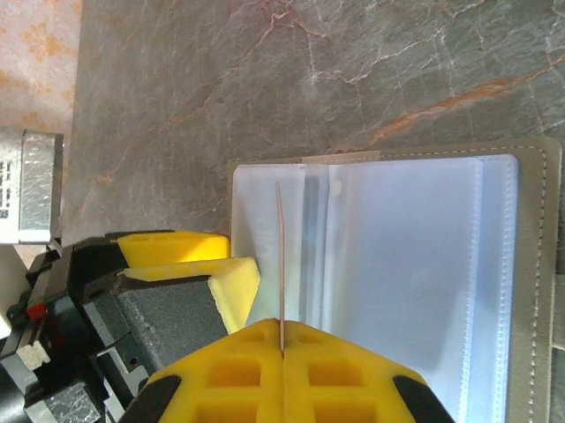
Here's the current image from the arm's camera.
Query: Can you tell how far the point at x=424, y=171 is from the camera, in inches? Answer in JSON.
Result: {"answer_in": 4.9}
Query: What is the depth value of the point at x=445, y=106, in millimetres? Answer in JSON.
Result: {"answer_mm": 127}
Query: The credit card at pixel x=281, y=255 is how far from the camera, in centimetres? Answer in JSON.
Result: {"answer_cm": 16.6}
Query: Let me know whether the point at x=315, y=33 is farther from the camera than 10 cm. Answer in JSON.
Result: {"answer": true}
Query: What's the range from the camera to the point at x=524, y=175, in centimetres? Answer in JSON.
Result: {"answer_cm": 10.8}
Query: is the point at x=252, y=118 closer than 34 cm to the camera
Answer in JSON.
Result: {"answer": true}
